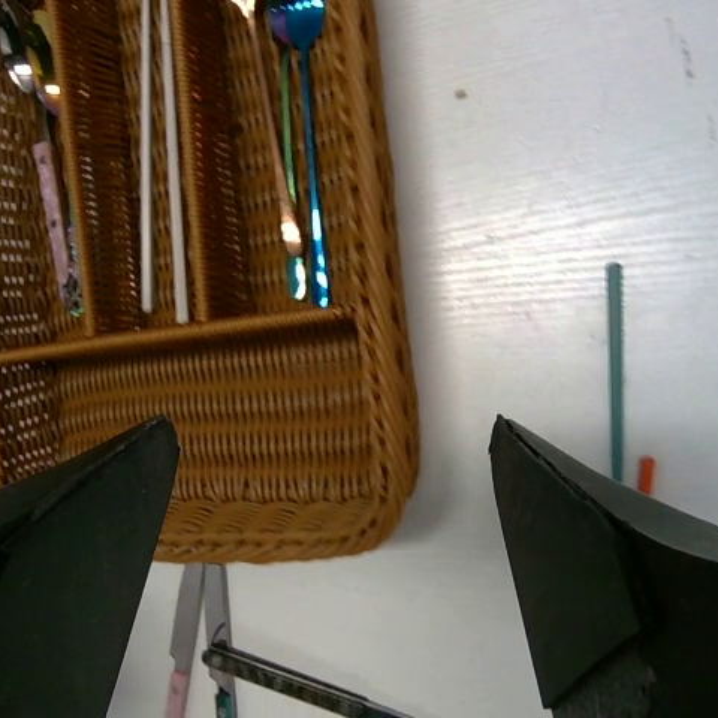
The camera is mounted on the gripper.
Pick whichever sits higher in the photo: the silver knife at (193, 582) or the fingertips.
In the photo, the fingertips appear higher than the silver knife at (193, 582).
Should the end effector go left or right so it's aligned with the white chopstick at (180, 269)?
Should be left.
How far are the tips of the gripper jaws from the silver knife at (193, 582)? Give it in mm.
I'd put it at 303 mm.
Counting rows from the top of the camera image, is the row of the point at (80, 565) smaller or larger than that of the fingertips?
The row number is larger for the point at (80, 565).
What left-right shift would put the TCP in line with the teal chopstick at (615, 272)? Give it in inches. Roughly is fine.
5 in right to line up with the teal chopstick at (615, 272).
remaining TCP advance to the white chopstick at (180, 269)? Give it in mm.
208 mm.
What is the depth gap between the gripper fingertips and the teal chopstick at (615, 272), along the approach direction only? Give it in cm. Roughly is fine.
Roughly 14 cm.
